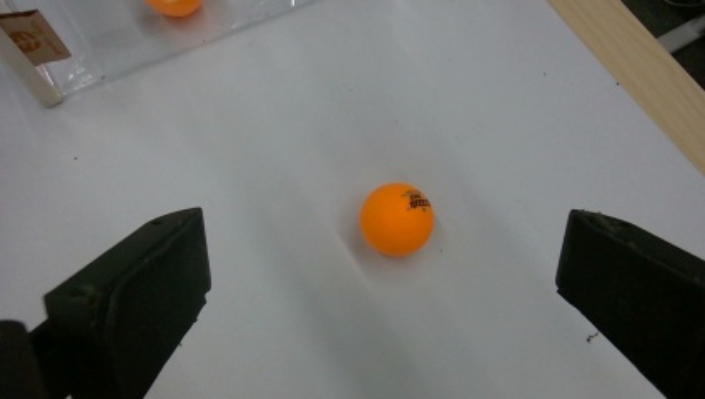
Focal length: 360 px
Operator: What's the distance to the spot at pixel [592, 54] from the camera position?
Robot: About 304 mm from the camera.
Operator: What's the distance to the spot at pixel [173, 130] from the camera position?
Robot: About 215 mm from the camera.
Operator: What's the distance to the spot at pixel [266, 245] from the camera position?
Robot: About 202 mm from the camera.
